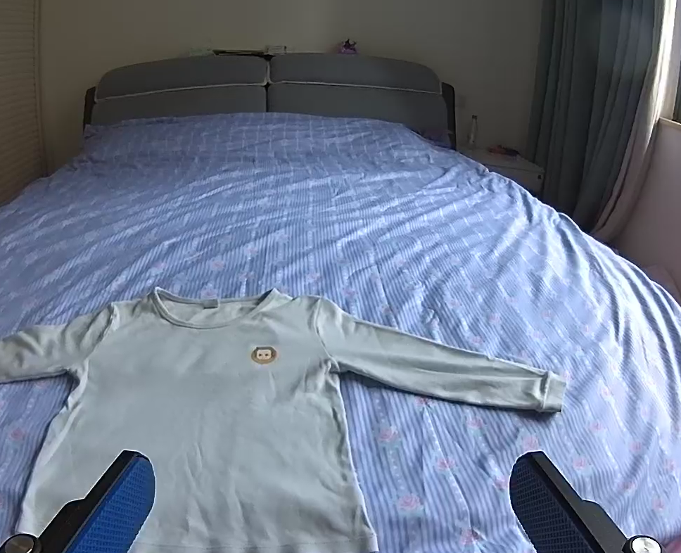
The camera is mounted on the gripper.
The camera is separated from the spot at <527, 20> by 2.15 m.
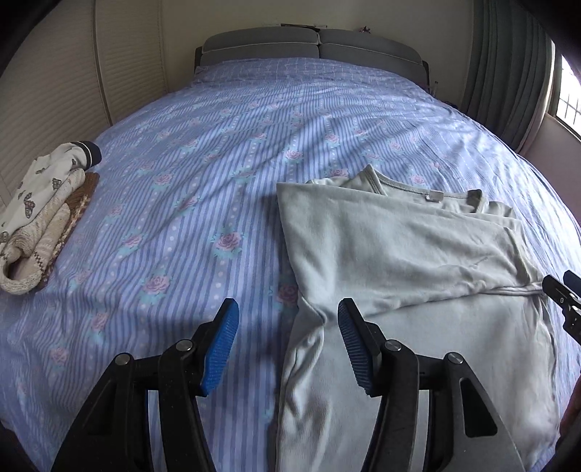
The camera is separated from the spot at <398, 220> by 0.18 m.
